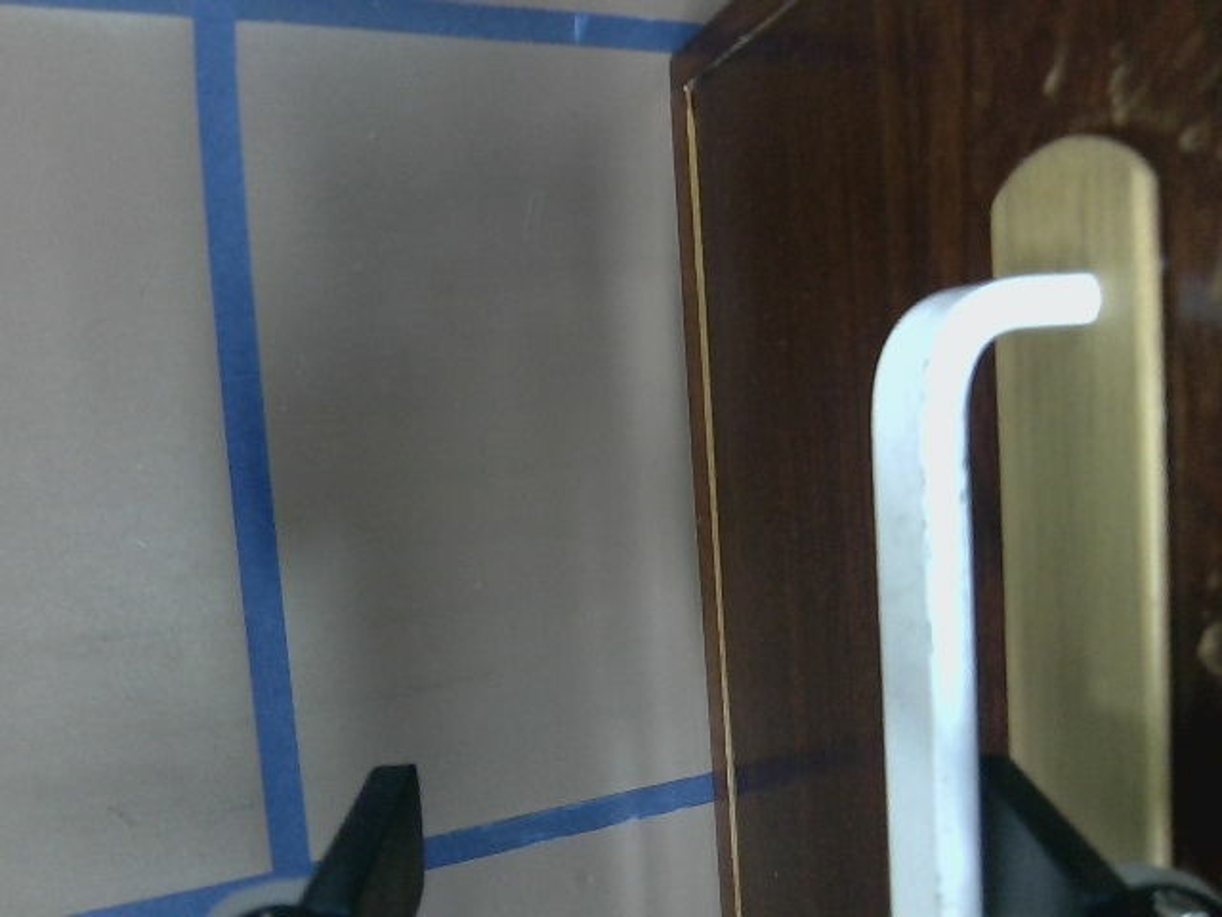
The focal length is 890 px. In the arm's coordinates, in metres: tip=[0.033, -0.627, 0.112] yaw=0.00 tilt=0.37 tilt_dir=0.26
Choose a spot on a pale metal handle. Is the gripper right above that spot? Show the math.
Pale metal handle: pixel (934, 612)
Where the gripper would land: (527, 648)
Offset right in the image ≈ 0.020 m
Offset up in the image ≈ 0.037 m
Image right, in the arm's axes = (cos(yaw), sin(yaw)) = (cos(0.00), sin(0.00)) = (1.000, 0.000)
Image up, in the arm's axes = (-sin(yaw), cos(yaw)) = (0.000, 1.000)
Move = offset right × image right + offset up × image up = 0.020 × (1.000, 0.000) + 0.037 × (0.000, 1.000) = (0.020, 0.037) m
Goal = tip + move = (0.033, -0.627) + (0.020, 0.037) = (0.053, -0.590) m
Length of the move = √(0.020² + 0.037²) = 0.042 m
Lined up (within 0.02 m)? 0.042 ≥ 0.02, so no
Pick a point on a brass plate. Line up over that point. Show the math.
Brass plate: pixel (1081, 476)
Where the gripper would land: (527, 648)
Offset right in the image ≈ 0.047 m
Offset up in the image ≈ 0.055 m
Image right, in the arm's axes = (cos(yaw), sin(yaw)) = (cos(0.00), sin(0.00)) = (1.000, 0.000)
Image up, in the arm's axes = (-sin(yaw), cos(yaw)) = (0.000, 1.000)
Move = offset right × image right + offset up × image up = 0.047 × (1.000, 0.000) + 0.055 × (0.000, 1.000) = (0.047, 0.055) m
Goal = tip + move = (0.033, -0.627) + (0.047, 0.055) = (0.080, -0.572) m
Length of the move = √(0.047² + 0.055²) = 0.072 m
Lined up to begin with (within 0.02 m)? 0.072 ≥ 0.02, so no
